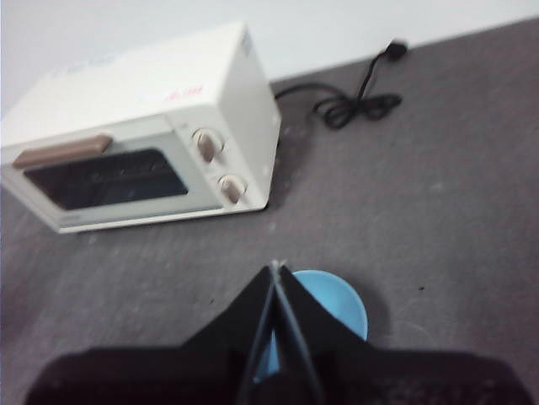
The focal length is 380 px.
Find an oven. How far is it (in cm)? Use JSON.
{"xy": [136, 136], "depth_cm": 44.8}
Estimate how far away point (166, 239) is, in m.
0.577
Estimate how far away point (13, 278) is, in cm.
62.0
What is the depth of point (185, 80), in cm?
45.2
